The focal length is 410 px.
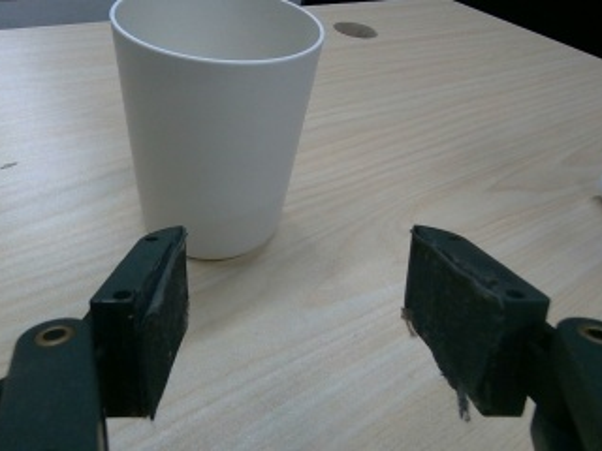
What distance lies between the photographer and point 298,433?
14.1 centimetres

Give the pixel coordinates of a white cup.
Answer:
(215, 113)

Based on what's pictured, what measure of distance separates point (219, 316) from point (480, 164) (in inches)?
8.41

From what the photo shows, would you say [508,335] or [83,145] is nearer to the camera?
[508,335]

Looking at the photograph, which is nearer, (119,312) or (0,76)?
(119,312)

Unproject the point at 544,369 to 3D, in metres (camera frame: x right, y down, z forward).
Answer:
(0.039, 0.023, 0.068)

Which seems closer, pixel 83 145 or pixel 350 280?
pixel 350 280

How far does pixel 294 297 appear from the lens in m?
0.182

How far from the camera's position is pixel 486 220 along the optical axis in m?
0.245

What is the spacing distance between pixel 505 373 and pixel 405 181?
0.644 ft

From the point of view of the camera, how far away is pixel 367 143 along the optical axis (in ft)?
0.937

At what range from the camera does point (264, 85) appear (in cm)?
12.7

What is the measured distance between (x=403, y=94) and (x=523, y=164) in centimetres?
11.0

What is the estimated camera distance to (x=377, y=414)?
0.151m

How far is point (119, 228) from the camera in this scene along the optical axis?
193 mm

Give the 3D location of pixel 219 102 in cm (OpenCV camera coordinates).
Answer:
(-2.6, -3.9, 12.6)

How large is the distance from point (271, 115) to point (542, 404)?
107 mm

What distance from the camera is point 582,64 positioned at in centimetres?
47.8
